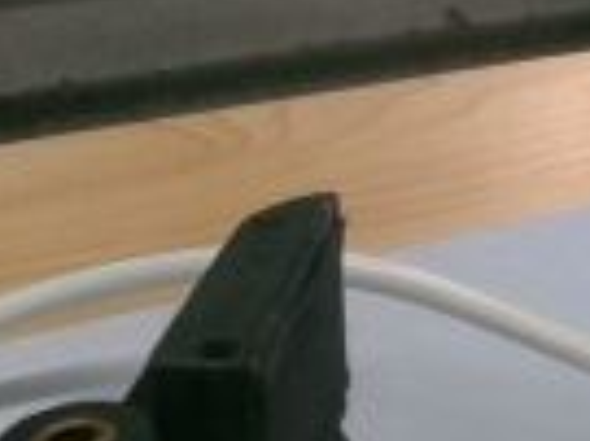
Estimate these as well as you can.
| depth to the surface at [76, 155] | 0.312 meters. |
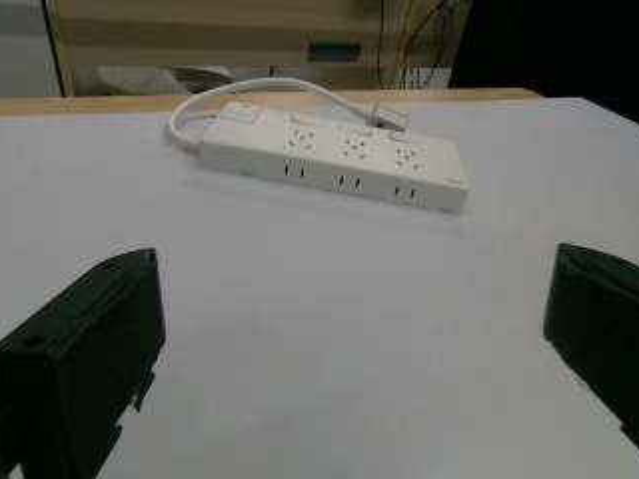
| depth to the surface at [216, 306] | 0.236 meters. |
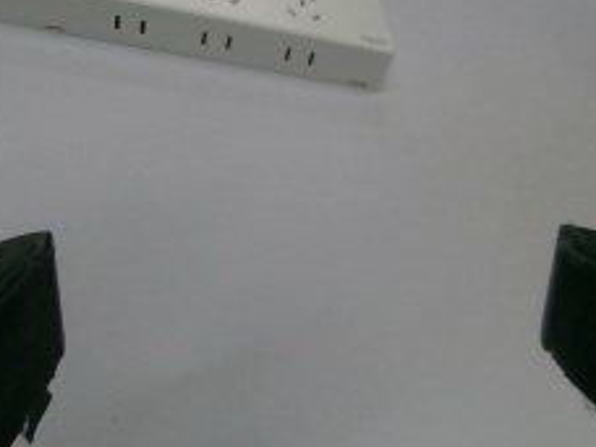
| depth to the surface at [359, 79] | 0.310 meters. |
